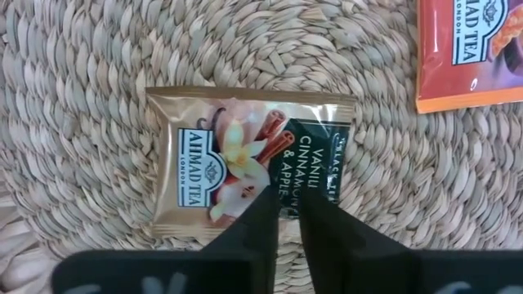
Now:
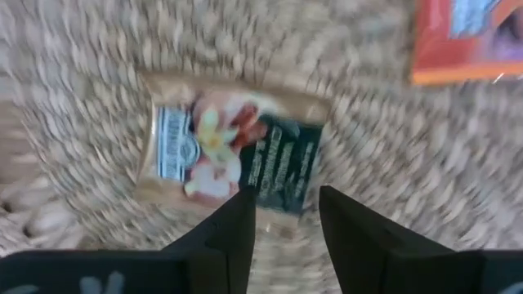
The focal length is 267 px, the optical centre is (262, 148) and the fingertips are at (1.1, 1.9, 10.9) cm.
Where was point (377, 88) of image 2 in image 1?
[381, 117]
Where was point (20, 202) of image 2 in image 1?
out of view
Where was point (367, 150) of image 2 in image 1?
[374, 179]
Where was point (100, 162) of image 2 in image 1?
[89, 203]
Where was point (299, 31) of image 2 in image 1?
[302, 60]
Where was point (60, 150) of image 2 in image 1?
[42, 192]
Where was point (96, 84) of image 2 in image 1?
[83, 120]
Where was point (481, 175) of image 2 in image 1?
[489, 199]
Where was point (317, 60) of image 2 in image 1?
[321, 88]
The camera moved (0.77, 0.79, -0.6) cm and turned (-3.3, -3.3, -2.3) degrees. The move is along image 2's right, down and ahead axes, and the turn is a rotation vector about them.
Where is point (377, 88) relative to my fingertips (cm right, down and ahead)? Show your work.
Match in image 1: (381, 117)
Lens distortion: small
Corrected for the turn = (381, 117) rotated by (3.3, 3.3, 2.3) degrees = (403, 105)
Parallax in x = 403 − 377 = 26 px
Pixels from centre = 403 − 262 = 141 px
Depth = (focal length × move right − pixels from centre × move ahead) ÷ parallax = (267 × 0.77 − 141 × (-0.6)) ÷ 26 = (205.59 − (-84.6)) ÷ 26 = 290.19 ÷ 26 = 11.2 cm
Right of the camera = (x − centre x) × depth ÷ focal length = (377 − 262) × 11.2 ÷ 267 = 4.8 cm
Down from the camera = (y − centre y) × depth ÷ focal length = (88 − 148) × 11.2 ÷ 267 = -2.5 cm
From the fingertips = (right, down, depth) − fingertips = (4.8, -2.5, 11.2) − (1.1, 1.9, 10.9) = (3.7, -4.4, 0.3) cm
Is that point where the fingertips would close? no
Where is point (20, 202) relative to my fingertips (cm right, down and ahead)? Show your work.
Match in image 1: out of view, so can't triangulate
Estimated depth ≈ 13.5 cm
Right of the camera ≈ -12.4 cm
Down from the camera ≈ 2.7 cm
From the fingertips = (right, down, depth) − fingertips = (-12.4, 2.7, 13.5) − (1.1, 1.9, 10.9) = (-13.5, 0.8, 2.6) cm
Is that point where the fingertips would close? no
